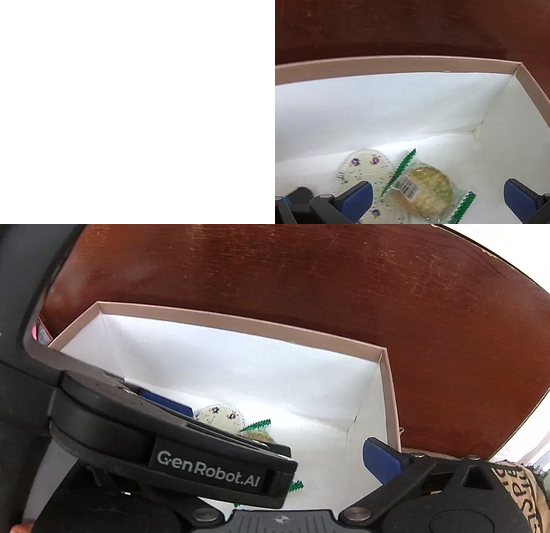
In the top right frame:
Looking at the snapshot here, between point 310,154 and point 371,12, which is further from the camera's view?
point 310,154

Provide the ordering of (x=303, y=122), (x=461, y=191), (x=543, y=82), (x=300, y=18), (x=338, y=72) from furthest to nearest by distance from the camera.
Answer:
(x=543, y=82) > (x=461, y=191) > (x=303, y=122) > (x=338, y=72) > (x=300, y=18)

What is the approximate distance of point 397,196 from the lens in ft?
0.65

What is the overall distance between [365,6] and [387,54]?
1.67 inches

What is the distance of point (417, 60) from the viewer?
0.528ft

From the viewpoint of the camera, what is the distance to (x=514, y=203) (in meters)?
0.12

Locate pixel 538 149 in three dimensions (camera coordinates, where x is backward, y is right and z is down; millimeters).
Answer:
(-185, 115, 33)

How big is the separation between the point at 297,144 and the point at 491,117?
203 millimetres

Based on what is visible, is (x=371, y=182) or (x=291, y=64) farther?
(x=371, y=182)

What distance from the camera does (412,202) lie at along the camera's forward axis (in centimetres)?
18.8

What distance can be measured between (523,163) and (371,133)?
0.15 m

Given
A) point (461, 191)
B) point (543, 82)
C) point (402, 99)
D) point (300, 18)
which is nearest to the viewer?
point (300, 18)

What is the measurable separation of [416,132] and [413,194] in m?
0.07

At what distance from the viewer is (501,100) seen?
0.736 feet

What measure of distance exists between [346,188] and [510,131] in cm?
17.1

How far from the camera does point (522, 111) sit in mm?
201

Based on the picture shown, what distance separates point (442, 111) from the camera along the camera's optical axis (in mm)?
224

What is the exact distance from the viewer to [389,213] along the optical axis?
193mm

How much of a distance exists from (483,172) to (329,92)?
0.619ft

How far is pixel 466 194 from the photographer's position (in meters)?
0.22

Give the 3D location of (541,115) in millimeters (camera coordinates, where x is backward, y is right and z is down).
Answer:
(-180, 114, 2)

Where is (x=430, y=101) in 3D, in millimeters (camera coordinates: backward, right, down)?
(-205, 16, -9)
